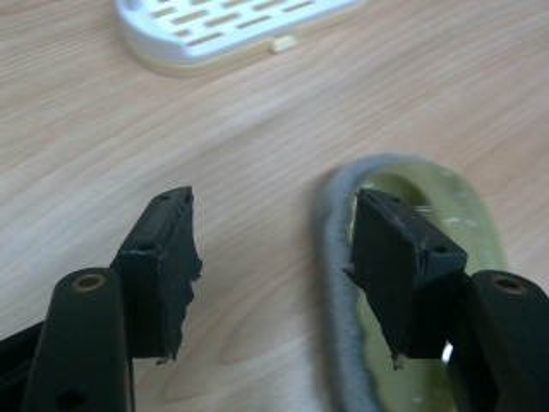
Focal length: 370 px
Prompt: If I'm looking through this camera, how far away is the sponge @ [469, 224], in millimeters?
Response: 166

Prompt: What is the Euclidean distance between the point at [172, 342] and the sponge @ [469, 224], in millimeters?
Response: 138

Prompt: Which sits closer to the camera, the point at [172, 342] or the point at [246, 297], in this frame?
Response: point at [172, 342]

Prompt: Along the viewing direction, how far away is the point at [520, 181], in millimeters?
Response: 226

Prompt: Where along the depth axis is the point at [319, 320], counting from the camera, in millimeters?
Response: 174

